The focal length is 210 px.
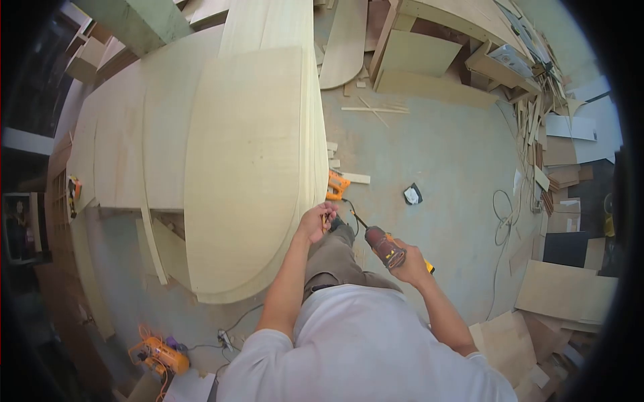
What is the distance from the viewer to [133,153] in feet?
3.05

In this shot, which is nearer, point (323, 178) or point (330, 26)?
point (323, 178)

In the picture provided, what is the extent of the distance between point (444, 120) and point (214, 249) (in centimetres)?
183.0

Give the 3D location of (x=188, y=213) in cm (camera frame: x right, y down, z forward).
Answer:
(-56.3, 6.8, 81.0)

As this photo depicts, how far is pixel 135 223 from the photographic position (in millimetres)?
1407

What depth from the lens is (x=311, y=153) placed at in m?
0.82

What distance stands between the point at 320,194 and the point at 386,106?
1008 mm

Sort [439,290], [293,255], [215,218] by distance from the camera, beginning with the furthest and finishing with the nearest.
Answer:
[215,218], [293,255], [439,290]

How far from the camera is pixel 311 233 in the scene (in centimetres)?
57.3

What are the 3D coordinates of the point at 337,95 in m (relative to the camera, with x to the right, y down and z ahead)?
(0.177, -0.755, 1.371)

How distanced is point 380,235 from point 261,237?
501 millimetres

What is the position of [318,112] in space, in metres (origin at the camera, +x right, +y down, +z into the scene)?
(0.024, -0.372, 0.841)

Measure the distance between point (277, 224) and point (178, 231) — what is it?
3.511 feet

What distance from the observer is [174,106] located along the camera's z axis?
84.0 cm

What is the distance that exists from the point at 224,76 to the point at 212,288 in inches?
40.82

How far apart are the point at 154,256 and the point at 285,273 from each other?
0.90 meters

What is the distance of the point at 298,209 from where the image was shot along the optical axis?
80.9cm

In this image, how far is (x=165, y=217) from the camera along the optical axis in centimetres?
137.4

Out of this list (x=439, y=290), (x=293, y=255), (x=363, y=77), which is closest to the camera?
(x=439, y=290)

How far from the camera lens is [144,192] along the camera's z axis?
88.2cm

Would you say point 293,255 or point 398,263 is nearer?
point 398,263

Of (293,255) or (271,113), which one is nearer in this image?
(293,255)

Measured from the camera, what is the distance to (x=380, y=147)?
1371 mm
